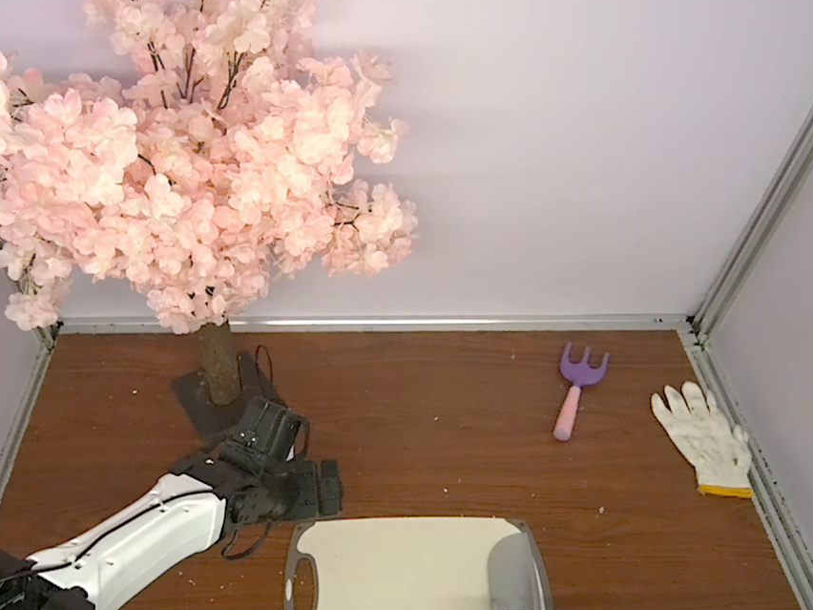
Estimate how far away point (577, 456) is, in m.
1.052
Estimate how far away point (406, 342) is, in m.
1.216
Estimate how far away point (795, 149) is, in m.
0.984
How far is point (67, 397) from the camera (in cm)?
115.4
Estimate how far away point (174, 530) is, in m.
0.573
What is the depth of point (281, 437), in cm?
72.2
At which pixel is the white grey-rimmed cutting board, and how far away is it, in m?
(399, 595), 0.918 m
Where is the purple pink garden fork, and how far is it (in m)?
(584, 372), 1.151 m
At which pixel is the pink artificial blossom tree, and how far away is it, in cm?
(186, 171), 73.6 cm
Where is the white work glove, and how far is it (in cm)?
(719, 452), 105.3 cm
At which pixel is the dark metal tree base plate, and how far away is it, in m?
(214, 420), 1.106 m
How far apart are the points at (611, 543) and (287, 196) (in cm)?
65.5
